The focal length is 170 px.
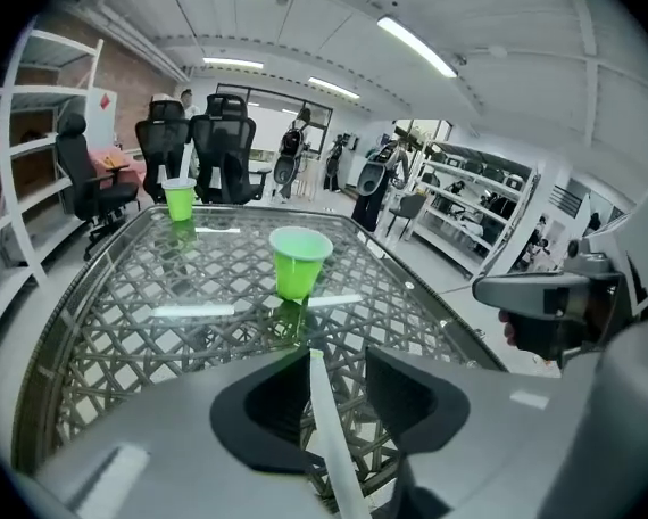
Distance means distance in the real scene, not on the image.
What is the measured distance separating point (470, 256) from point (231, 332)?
135.75 inches

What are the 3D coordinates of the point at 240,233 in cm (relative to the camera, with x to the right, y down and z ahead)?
(-18.1, -5.6, 35.2)

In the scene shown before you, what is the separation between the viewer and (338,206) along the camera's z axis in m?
3.510

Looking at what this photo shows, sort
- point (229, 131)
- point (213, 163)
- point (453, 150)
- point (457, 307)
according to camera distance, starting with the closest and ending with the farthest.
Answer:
1. point (229, 131)
2. point (213, 163)
3. point (457, 307)
4. point (453, 150)

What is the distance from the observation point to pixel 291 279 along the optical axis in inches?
7.78

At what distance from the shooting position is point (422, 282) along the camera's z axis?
0.334 meters

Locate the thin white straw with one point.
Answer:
[326, 434]

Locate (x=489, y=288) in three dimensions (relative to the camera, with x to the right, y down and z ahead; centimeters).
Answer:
(14.8, 2.5, 11.4)

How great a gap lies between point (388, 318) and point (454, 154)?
3.902m

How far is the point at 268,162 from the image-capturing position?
15.502ft

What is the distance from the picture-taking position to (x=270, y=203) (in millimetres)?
2713

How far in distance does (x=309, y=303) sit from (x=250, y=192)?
1373mm

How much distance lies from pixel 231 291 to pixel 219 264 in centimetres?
6.8

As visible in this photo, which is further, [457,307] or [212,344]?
[457,307]

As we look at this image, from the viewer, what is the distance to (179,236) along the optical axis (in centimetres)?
29.0

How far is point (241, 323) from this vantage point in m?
0.185

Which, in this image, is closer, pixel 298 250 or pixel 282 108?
pixel 298 250

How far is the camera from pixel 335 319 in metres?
0.226
